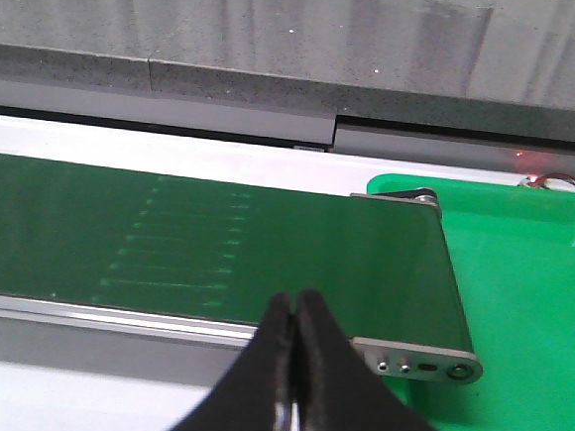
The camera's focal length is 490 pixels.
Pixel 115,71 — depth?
Approx. 562 millimetres
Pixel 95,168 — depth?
Approx. 424 millimetres
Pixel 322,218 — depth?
Approx. 397 millimetres
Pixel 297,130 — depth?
Approx. 602 millimetres
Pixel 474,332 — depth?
Approx. 403 millimetres
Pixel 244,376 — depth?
Approx. 79 millimetres
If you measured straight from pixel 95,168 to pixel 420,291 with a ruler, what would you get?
Approx. 287 millimetres
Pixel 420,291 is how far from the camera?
Approx. 341 millimetres
